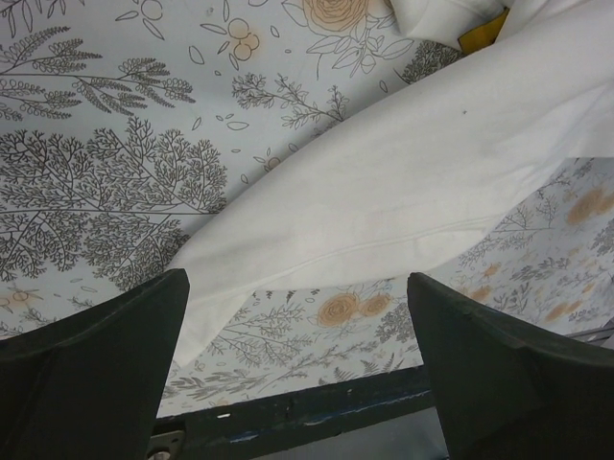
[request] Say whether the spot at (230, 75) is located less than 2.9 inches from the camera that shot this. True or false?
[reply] false
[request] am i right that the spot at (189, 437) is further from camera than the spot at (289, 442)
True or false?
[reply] false
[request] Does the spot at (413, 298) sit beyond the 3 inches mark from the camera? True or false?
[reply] true
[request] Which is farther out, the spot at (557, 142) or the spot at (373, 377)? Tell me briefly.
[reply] I'd go with the spot at (373, 377).
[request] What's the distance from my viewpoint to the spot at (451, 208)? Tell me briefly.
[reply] Roughly 10.2 inches.
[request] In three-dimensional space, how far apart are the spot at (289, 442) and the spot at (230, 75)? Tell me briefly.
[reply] Around 16.6 inches.
